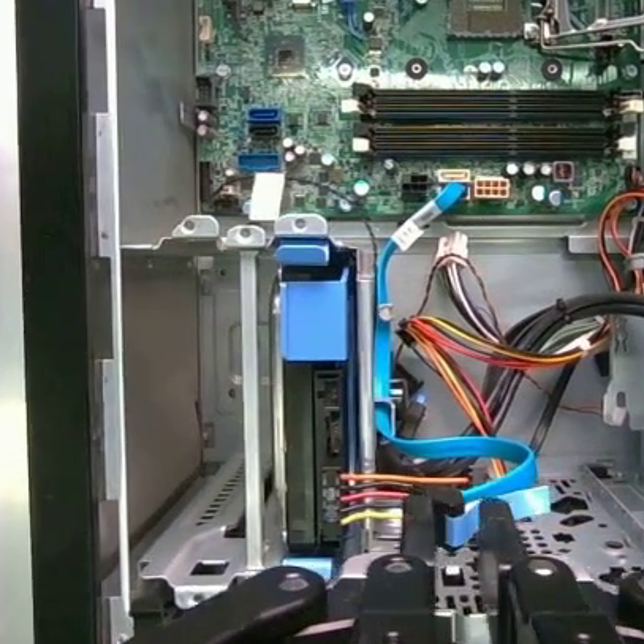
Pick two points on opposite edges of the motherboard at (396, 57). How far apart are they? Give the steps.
Physical size ≈ 24.9 cm
Opposite edges: (198, 57), (641, 57)
Size in the image = 641 − 198 = 443 px
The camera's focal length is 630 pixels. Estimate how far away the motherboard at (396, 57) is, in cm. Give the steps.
Distance = focal length × physical size ÷ size in the image = 630 × 24.9 ÷ 443 = 35.4 cm
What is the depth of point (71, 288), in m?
0.19
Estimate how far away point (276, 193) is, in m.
0.29
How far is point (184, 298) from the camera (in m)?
0.34
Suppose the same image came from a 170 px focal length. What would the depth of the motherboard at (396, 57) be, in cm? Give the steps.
Distance = focal length × physical size ÷ size in the image = 170 × 24.9 ÷ 443 = 9.6 cm
